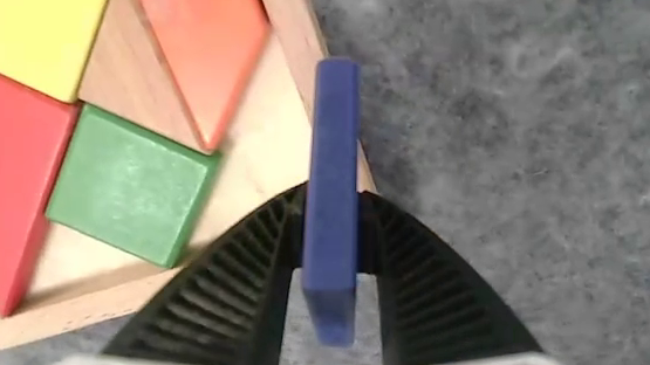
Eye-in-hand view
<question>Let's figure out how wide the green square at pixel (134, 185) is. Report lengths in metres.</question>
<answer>The green square at pixel (134, 185) is roughly 0.037 m across.</answer>
